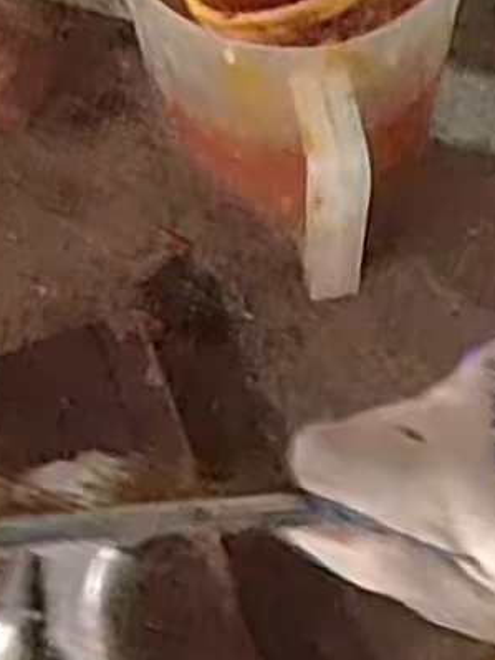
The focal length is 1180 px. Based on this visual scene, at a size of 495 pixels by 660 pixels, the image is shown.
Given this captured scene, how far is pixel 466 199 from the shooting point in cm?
59.3

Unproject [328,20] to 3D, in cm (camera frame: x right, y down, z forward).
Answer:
(3.3, -12.5, 46.5)

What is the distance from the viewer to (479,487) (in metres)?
0.33

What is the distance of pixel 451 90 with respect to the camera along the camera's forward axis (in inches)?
24.42

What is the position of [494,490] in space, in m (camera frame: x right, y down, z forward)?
(0.067, 0.043, 0.326)

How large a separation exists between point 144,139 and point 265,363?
0.14 metres

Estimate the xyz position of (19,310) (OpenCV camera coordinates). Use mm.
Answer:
(-114, -11, 595)

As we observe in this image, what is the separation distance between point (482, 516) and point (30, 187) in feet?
1.20

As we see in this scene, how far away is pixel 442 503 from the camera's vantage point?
0.33 meters

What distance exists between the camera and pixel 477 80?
621 millimetres

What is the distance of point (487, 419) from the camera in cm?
33.5

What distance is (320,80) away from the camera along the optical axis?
15.62 inches

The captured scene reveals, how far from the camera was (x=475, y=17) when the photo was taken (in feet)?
2.09

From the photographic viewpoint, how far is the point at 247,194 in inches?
20.03
